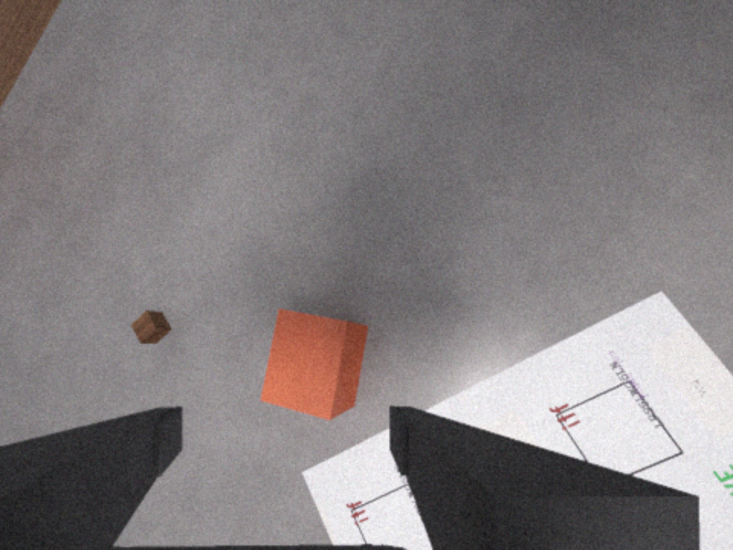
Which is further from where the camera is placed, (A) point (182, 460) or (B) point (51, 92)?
(B) point (51, 92)

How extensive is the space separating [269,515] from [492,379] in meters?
0.215

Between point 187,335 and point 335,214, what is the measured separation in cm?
18.8

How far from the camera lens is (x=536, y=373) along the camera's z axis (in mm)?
295

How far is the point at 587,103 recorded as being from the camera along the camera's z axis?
0.320 meters

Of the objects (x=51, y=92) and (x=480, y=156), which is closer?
(x=480, y=156)

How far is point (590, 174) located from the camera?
31.0cm

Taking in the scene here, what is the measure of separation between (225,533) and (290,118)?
1.272 feet

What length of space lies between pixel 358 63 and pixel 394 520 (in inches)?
15.62

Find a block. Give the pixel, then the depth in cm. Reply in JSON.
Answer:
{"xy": [313, 364], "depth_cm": 26.7}

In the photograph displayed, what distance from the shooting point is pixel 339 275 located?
1.119 ft

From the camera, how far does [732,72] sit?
0.301m

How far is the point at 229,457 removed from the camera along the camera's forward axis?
0.335 metres

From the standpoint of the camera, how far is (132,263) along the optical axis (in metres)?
0.398

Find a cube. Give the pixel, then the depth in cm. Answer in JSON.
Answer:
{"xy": [151, 327], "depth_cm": 35.1}

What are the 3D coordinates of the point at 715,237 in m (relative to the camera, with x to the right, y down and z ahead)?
(0.229, -0.025, 0.286)

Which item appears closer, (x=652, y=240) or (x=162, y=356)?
(x=652, y=240)

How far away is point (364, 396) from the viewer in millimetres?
319

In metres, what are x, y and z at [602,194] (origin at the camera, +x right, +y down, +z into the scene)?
(0.170, -0.059, 0.306)
